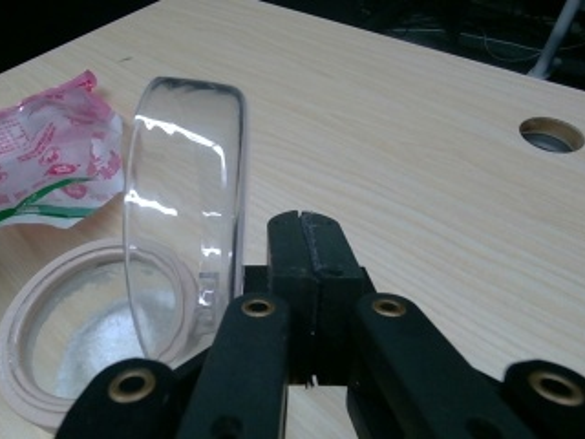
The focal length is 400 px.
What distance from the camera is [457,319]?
24.8 centimetres

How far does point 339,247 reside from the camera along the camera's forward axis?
0.093 meters

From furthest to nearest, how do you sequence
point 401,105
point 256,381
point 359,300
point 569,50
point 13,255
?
point 569,50
point 401,105
point 13,255
point 359,300
point 256,381

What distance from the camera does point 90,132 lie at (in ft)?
1.017

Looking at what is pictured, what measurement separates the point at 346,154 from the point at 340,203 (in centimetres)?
5.9

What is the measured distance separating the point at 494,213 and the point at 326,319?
0.263 meters

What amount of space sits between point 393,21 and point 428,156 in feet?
5.469

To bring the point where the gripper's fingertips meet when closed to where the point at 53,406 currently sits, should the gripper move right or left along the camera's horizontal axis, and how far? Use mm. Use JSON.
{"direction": "left", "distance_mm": 81}

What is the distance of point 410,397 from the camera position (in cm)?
5.3

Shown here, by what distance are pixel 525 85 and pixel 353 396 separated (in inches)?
16.93

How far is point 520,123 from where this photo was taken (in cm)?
36.9

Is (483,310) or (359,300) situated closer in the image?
(359,300)

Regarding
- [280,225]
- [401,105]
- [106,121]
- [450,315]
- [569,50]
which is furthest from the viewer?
[569,50]

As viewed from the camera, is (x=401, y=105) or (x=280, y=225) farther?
(x=401, y=105)

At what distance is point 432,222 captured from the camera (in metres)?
0.297

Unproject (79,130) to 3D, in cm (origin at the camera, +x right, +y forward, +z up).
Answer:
(-17.2, 30.9, 7.2)

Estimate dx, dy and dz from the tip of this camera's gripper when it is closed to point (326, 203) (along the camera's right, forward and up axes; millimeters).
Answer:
(25, 197, 18)

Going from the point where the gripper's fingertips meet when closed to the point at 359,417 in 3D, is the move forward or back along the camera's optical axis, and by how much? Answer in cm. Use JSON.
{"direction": "back", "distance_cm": 3.8}

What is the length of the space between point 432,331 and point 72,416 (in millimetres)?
55

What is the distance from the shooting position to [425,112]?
15.08 inches

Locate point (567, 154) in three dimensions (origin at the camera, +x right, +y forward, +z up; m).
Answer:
(0.225, 0.341, 0.053)

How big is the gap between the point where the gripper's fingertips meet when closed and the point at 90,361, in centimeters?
11.7

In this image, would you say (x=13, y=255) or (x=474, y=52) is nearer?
(x=13, y=255)

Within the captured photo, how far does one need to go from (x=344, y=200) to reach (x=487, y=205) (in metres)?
0.105

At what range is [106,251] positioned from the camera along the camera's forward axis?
0.171 metres

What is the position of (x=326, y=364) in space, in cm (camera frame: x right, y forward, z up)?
(0.7, 8.3, -3.0)

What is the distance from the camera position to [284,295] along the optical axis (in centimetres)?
8.2
